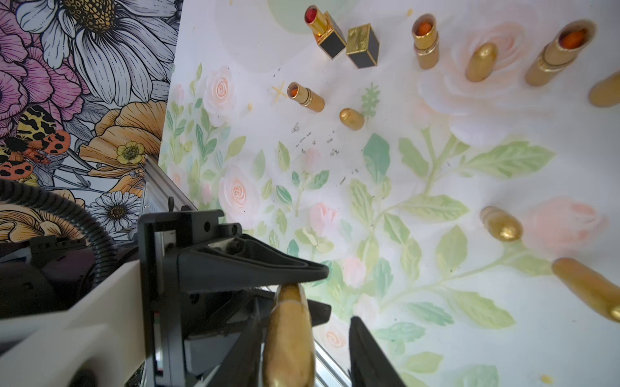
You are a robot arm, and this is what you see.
Input: The gold cap near [481, 65] - right of the hand or not? (Y/N)
Output: Y.
Input: What two moves in the plane perpendicular to the gripper's axis would put the TCP in line with the round gold lipstick tube near [306, 98] (centimetres)?
Output: right by 0.1 / up by 7.6
Input: For pointing straight at the gold cap near [481, 65], is the needed shift up or down in the camera frame?
Output: up
Input: Project the fingertip-to-gold cap near [481, 65] vector onto the approach axis: how long is it (centimetres)? Digits only.
Output: 14.6
